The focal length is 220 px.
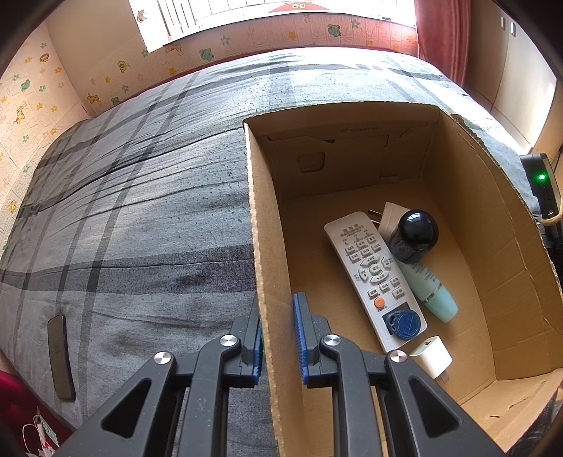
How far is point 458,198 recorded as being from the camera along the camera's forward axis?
0.575 ft

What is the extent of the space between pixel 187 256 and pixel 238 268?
0.222ft

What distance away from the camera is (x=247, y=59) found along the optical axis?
1.888 feet

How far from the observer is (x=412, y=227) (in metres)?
0.144

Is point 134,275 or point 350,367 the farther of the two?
point 134,275

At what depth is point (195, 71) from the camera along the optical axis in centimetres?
79.7

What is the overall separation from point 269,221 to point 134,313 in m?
0.208

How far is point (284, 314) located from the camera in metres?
0.110

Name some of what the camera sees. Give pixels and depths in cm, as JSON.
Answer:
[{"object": "small white plug cube", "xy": [431, 358], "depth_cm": 12.2}, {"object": "grey checked bed cover", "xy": [141, 211], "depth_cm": 29.6}, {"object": "open brown cardboard box", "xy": [457, 218], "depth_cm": 18.3}, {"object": "white remote control", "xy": [369, 274], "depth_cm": 17.6}, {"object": "pale green tube", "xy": [435, 291], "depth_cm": 15.2}]

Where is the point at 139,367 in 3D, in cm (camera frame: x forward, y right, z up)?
(17.5, -15.4, -13.8)

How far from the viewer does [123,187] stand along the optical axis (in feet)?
1.119

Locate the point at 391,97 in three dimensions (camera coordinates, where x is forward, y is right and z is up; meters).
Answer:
(0.362, 0.260, 0.334)

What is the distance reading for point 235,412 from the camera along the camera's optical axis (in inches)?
5.72

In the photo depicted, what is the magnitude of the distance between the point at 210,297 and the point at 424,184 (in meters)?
0.297

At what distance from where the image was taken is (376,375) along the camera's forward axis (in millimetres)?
63

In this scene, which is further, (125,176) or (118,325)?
(125,176)

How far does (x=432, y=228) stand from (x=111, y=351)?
364 mm

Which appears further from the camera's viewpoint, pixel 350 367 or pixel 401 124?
pixel 401 124
